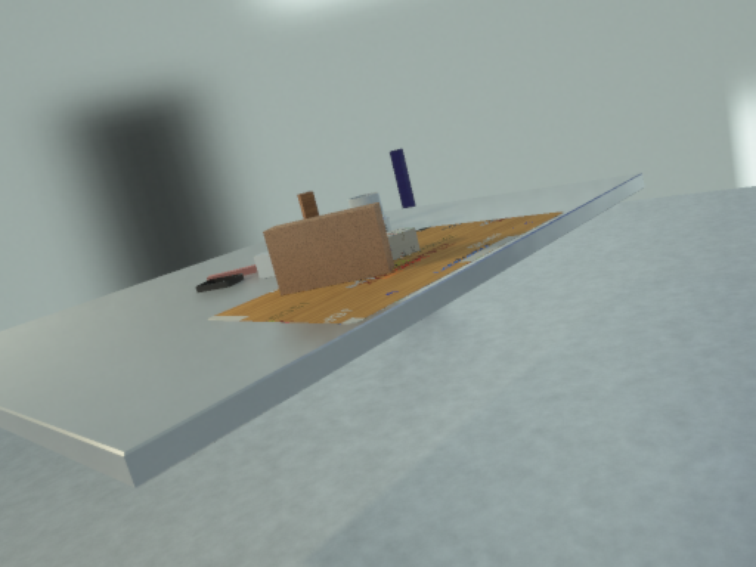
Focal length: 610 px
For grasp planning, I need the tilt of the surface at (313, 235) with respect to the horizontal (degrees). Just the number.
90

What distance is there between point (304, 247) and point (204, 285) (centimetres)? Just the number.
30.2

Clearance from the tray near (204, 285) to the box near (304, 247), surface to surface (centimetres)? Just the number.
18.7

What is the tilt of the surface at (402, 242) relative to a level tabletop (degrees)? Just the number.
89

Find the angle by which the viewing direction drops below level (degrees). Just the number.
12

